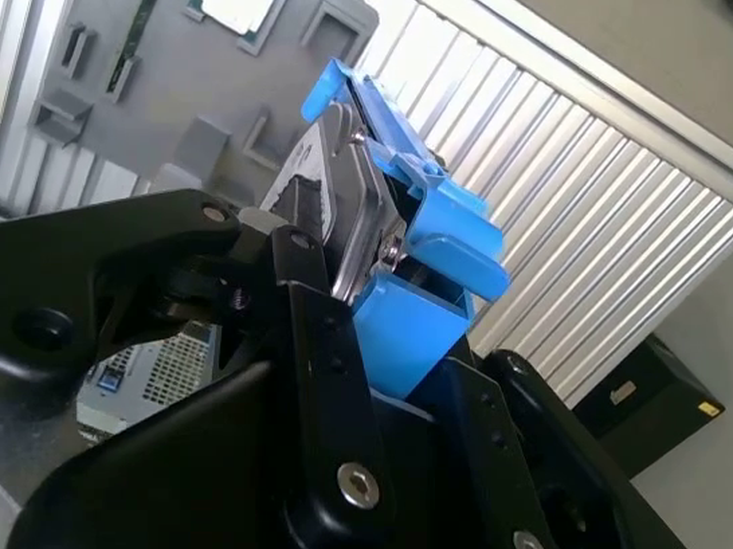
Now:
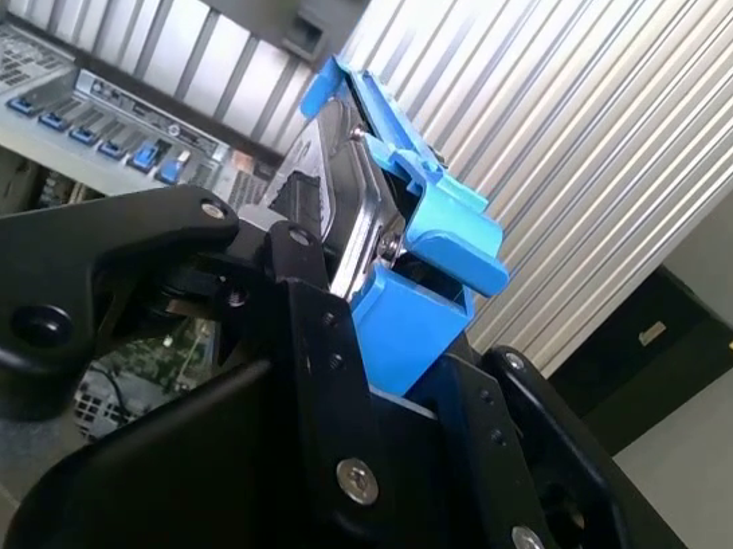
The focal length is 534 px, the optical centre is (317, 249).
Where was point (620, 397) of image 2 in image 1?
hidden
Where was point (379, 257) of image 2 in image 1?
moved
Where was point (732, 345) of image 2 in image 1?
[701, 406]
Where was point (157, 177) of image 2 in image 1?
hidden
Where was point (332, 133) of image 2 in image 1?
moved
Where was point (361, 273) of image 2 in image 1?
moved
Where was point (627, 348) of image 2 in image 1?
[600, 406]
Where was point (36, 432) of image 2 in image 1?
on the gripper
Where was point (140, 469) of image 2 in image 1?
on the gripper
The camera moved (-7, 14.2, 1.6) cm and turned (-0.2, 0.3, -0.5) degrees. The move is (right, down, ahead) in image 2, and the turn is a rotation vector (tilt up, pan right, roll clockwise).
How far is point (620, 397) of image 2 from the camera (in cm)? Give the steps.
Same point in image 1: hidden, so can't triangulate
Estimated depth: about 125.6 cm
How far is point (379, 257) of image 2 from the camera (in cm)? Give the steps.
Same point in image 1: it moved, so can't triangulate
Estimated depth: about 11.8 cm
